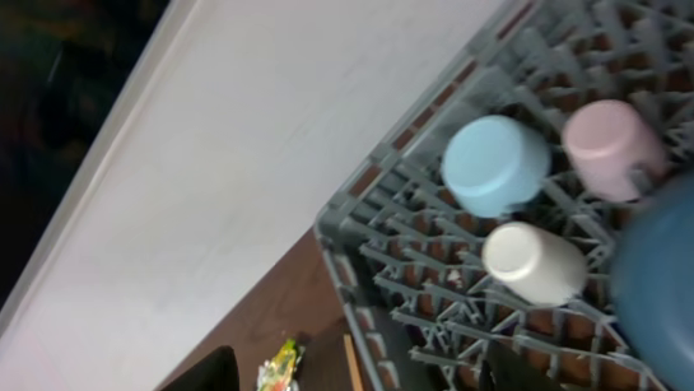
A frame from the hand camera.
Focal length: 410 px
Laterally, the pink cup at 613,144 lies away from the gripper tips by 8 in to the right.
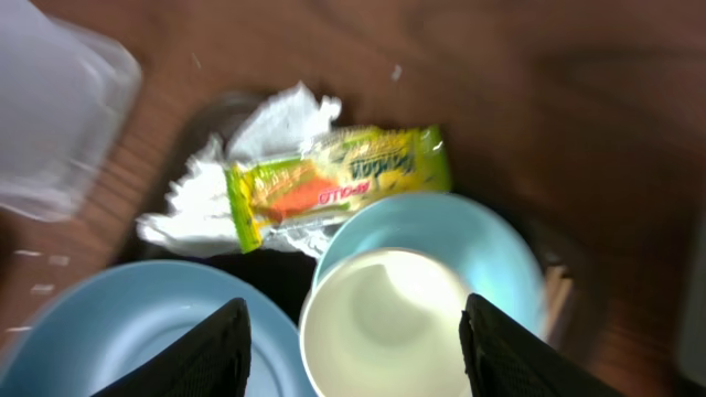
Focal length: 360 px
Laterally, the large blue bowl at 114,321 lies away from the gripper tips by 6 in to the left.
